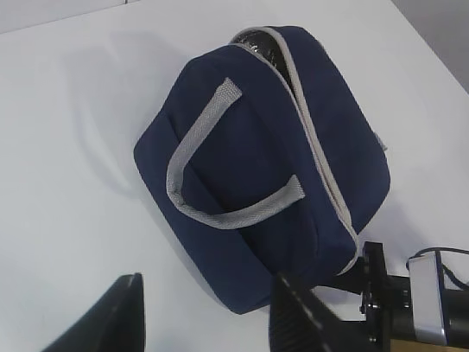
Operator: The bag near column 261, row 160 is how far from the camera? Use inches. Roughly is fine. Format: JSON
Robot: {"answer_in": 14}
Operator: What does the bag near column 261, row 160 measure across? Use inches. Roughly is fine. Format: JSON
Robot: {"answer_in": 9}
